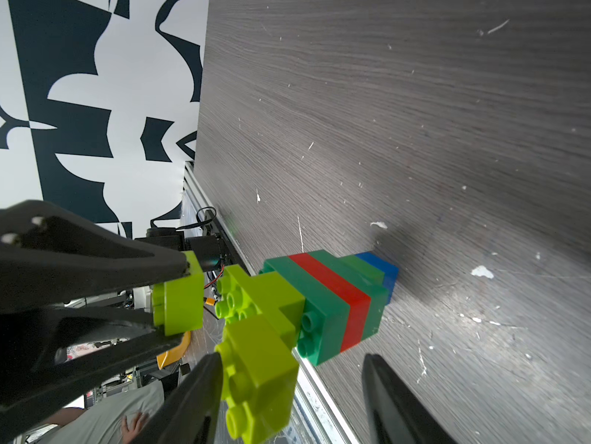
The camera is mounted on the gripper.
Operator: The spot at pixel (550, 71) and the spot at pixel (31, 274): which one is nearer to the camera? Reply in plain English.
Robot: Of the spot at pixel (550, 71) and the spot at pixel (31, 274), the camera is closer to the spot at pixel (31, 274).
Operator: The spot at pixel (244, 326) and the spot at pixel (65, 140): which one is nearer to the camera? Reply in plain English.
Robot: Of the spot at pixel (244, 326) and the spot at pixel (65, 140), the camera is closer to the spot at pixel (244, 326).
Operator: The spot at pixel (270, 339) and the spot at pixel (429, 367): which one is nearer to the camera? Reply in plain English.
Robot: Of the spot at pixel (270, 339) and the spot at pixel (429, 367), the camera is closer to the spot at pixel (270, 339).
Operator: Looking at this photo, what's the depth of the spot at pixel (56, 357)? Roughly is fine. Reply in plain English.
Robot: The photo places the spot at pixel (56, 357) at a depth of 12 centimetres.
